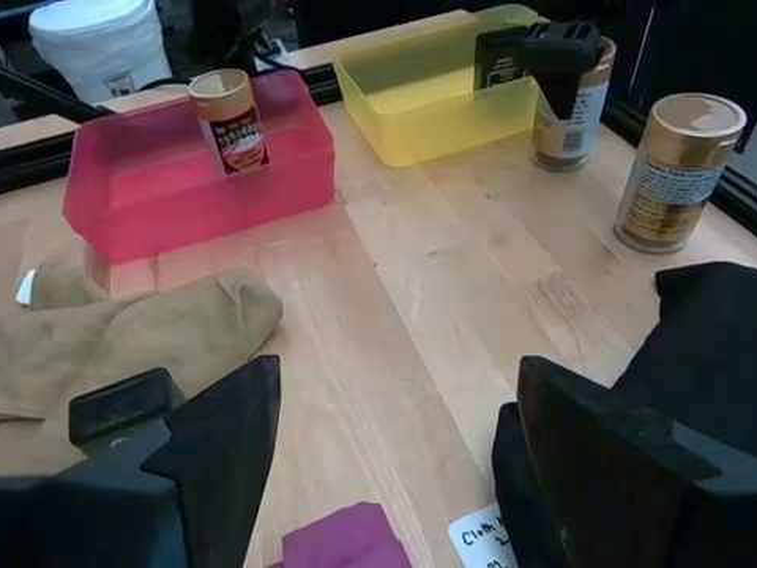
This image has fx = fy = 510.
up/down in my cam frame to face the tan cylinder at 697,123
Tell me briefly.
Up, toward the tan cylinder at 697,123.

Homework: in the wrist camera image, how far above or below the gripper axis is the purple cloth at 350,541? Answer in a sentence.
Shift 17.2 cm down to line up.

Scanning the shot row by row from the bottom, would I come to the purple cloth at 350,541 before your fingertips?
Yes.

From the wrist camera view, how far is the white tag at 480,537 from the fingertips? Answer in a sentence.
I estimate 22.9 cm.

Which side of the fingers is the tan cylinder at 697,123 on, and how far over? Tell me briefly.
Estimate: 22.9 cm right.

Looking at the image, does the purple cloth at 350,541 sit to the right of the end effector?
no

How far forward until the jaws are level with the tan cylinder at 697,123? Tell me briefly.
27.6 cm forward.

